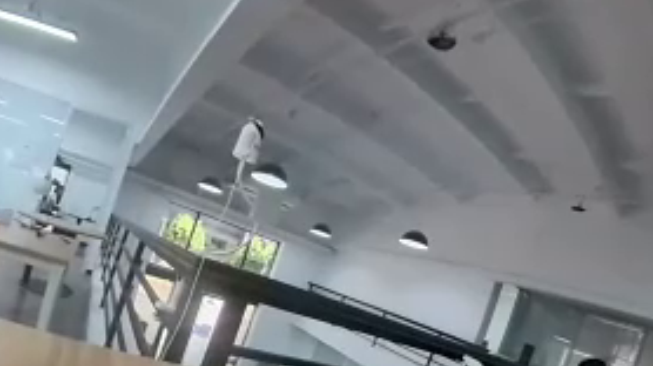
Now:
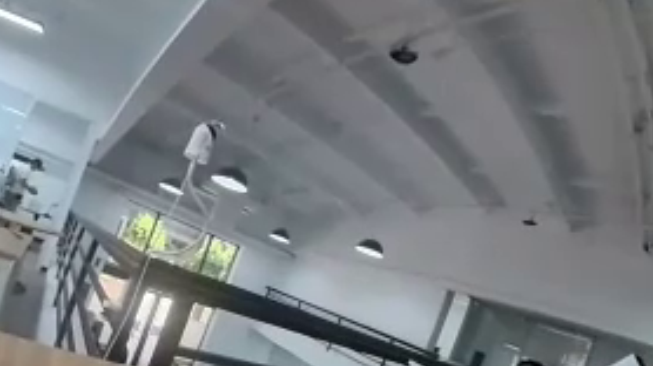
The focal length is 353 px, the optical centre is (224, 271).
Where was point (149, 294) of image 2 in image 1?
[204, 295]
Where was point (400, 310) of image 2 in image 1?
[447, 303]
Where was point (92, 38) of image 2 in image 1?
[125, 43]
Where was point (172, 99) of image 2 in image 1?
[209, 99]
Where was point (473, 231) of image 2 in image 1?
[520, 219]
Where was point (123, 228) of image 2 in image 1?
[163, 229]
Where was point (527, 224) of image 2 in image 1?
[575, 210]
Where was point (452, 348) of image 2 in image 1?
[501, 341]
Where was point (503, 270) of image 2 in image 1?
[553, 259]
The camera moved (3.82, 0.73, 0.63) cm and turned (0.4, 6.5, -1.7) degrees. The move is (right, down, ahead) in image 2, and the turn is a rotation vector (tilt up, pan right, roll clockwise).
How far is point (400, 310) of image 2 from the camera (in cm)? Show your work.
Match in image 1: (447, 303)
Lens distortion: too large to triangulate
Depth ≈ 562.1 cm
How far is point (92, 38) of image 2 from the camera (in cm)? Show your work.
Match in image 1: (125, 43)
Lens distortion: too large to triangulate
Depth ≈ 442.1 cm
